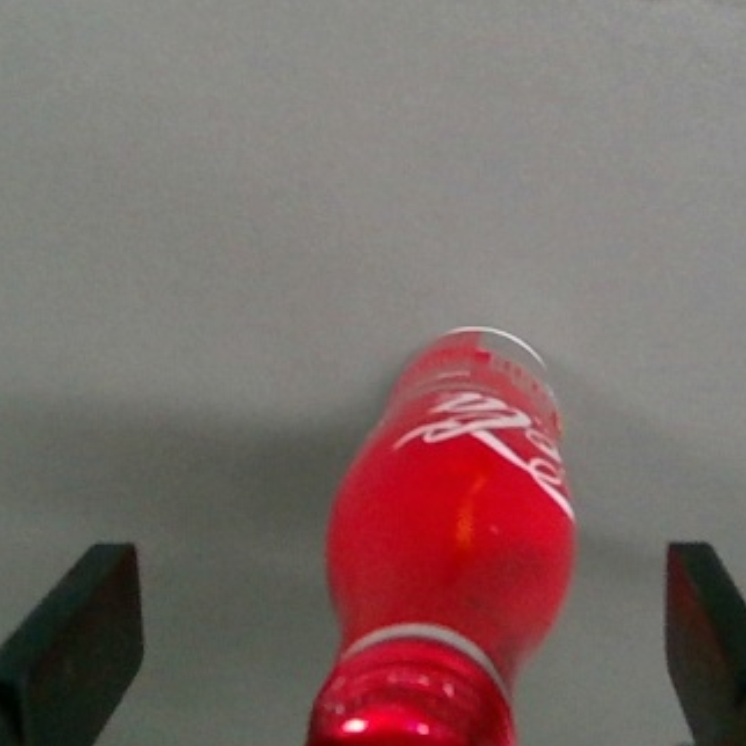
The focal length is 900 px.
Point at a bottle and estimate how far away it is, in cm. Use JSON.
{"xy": [450, 547], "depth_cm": 14.6}
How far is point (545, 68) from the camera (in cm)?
28.1
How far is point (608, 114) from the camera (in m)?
0.281
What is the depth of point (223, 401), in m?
0.296
